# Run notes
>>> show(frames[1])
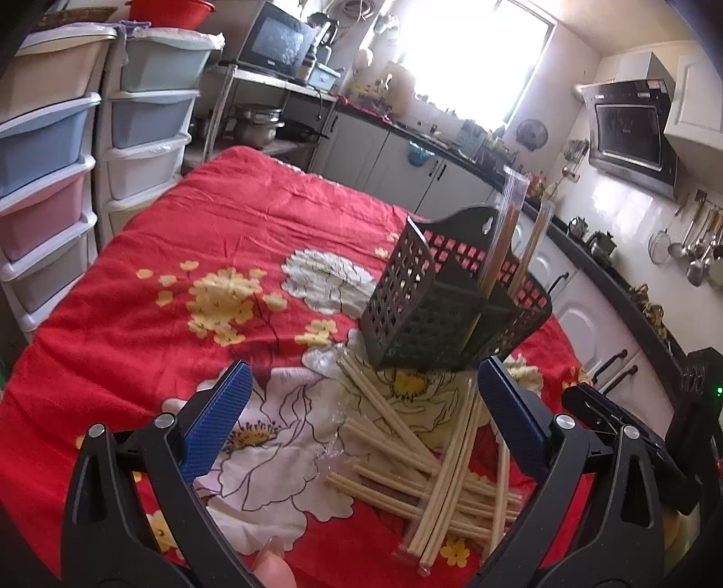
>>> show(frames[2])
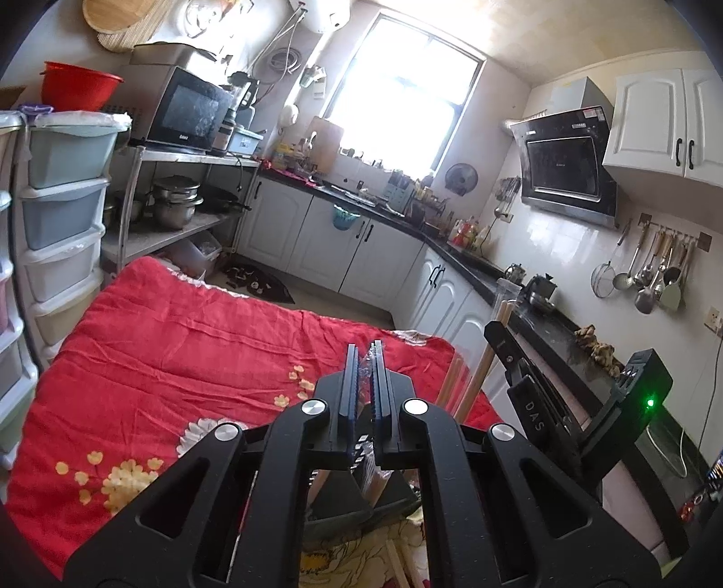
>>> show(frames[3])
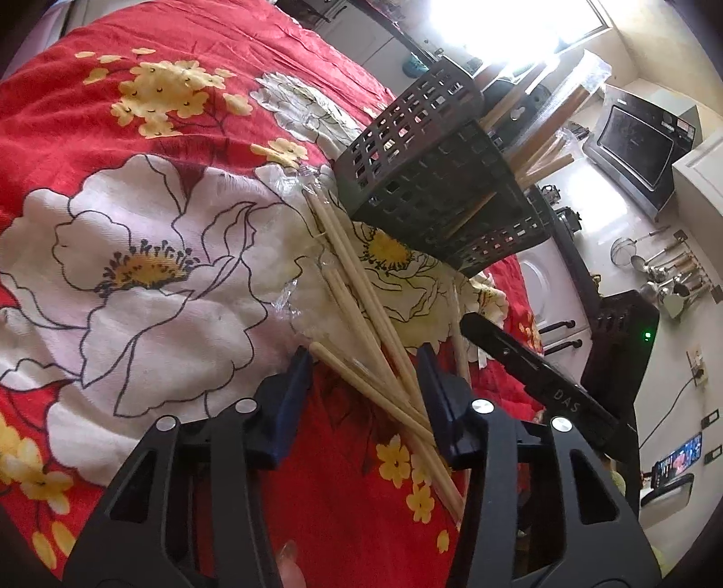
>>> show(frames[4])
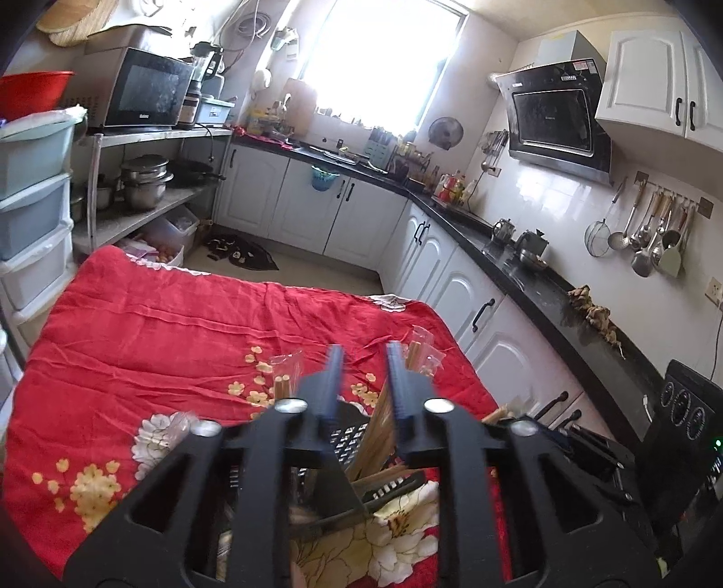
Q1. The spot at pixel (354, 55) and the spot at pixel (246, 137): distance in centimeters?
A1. around 124.4 cm

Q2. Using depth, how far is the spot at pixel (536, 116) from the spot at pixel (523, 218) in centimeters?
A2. around 63.5 cm

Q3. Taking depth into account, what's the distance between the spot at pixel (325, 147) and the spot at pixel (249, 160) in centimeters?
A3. around 72.7 cm

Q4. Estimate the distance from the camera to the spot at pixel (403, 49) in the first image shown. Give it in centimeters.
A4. around 173.2 cm

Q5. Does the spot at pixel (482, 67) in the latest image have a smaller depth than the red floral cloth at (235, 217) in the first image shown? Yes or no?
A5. no

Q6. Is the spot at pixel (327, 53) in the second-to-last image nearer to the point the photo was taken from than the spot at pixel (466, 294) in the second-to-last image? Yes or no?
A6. no

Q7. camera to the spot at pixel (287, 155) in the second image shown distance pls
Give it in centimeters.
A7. around 200.4 cm

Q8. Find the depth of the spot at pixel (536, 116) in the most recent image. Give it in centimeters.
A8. around 111.4 cm

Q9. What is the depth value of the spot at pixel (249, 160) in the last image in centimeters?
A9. around 155.9 cm

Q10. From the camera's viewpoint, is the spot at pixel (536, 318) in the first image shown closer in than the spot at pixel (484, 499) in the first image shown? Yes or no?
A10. no

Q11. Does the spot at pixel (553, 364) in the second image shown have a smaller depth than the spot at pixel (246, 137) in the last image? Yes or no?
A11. yes

